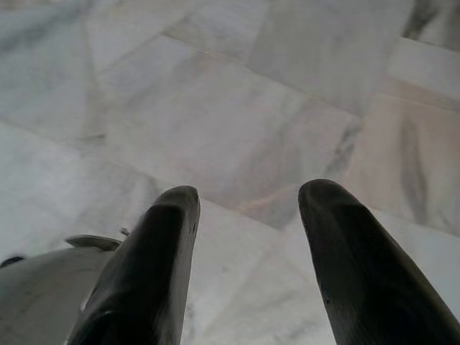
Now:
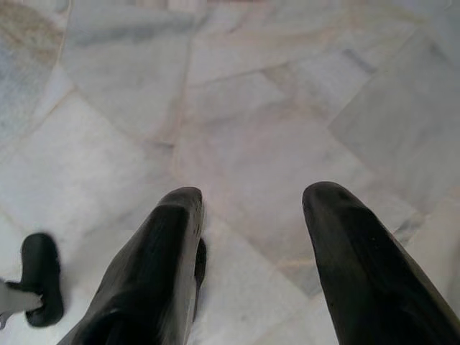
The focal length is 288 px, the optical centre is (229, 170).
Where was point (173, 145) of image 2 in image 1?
[103, 134]
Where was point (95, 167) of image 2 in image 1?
[35, 181]
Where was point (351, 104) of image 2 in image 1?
[262, 36]
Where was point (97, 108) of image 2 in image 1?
[15, 124]
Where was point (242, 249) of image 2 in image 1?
[202, 208]
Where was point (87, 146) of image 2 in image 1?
[20, 164]
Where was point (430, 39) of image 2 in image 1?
out of view
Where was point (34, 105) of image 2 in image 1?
out of view
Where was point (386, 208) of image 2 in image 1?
[325, 123]
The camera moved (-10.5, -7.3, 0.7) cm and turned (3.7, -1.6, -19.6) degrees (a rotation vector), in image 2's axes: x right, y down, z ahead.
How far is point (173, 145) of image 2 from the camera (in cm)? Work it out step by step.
Same point in image 1: (103, 134)
Lens distortion: small
Corrected for the turn = (103, 134) rotated by (-3.7, 1.6, 19.6) degrees = (129, 115)
Disparity in x = 129 - 173 = -44 px
Pixels from centre = 129 - 229 = -100 px
Depth = (focal length * move right - pixels from centre * move ahead) / disparity = (288 * (-10.5) - (-100) * 0.7) / (-44) = (-3024 - (-70)) / (-44) = -2954 / (-44) = 67.1 cm
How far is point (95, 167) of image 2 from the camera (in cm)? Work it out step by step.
Same point in image 1: (35, 181)
Lens distortion: small
Corrected for the turn = (35, 181) rotated by (-3.7, 1.6, 19.6) degrees = (51, 136)
Disparity in x = 51 - 95 = -44 px
Pixels from centre = 51 - 229 = -178 px
Depth = (focal length * move right - pixels from centre * move ahead) / disparity = (288 * (-10.5) - (-178) * 0.7) / (-44) = (-3024 - (-124.6)) / (-44) = -2899.4 / (-44) = 65.9 cm
